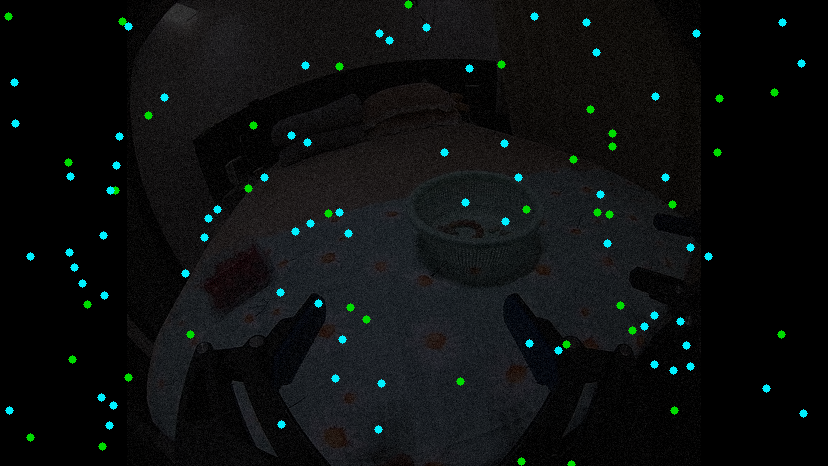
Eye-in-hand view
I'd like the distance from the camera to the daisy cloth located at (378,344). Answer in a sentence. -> The daisy cloth located at (378,344) sits 8.9 in from the camera.
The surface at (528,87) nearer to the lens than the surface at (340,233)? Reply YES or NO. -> NO
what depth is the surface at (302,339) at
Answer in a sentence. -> In this image, the depth of the surface at (302,339) is roughly 3.2 in.
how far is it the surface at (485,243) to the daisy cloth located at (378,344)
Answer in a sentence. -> Between the surface at (485,243) and the daisy cloth located at (378,344), the distance is 6.5 in.
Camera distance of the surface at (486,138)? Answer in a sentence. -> From the viewpoint of this photo, the surface at (486,138) is 37.8 in away.
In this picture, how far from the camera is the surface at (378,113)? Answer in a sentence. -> In camera coordinates, the surface at (378,113) has a depth of 52.5 in.
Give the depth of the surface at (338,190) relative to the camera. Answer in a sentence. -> The surface at (338,190) lies at roughly 24.7 in from the camera.
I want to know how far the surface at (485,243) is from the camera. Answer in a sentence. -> The surface at (485,243) lies at roughly 9.4 in from the camera.
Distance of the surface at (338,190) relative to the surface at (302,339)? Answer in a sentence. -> Measured in 3D, the distance from the surface at (302,339) to the surface at (338,190) is 23.6 in.
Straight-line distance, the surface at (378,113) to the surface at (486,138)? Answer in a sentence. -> The 3D distance between the surface at (378,113) and the surface at (486,138) comes to 30.8 in.
